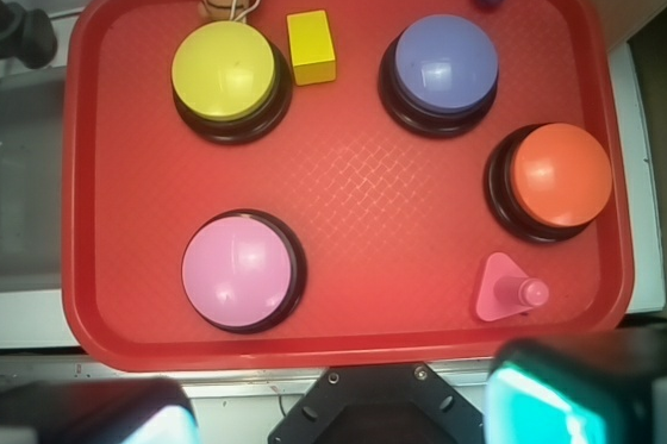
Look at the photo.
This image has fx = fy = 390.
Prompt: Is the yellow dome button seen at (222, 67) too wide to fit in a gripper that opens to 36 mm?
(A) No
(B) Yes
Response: (B) Yes

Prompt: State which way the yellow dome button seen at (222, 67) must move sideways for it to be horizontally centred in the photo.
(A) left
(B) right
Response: (B) right

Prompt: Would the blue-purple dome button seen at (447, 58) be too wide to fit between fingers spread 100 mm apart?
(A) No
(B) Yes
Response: (A) No

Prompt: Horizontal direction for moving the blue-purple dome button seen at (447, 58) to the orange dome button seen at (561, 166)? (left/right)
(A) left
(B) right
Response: (B) right

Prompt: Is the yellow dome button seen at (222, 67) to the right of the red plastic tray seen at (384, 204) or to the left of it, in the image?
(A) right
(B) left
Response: (B) left

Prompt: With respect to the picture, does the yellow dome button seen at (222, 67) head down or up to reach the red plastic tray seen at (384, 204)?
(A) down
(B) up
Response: (A) down

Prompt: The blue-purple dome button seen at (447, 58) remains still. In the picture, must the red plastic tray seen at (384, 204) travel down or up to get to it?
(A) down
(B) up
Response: (B) up

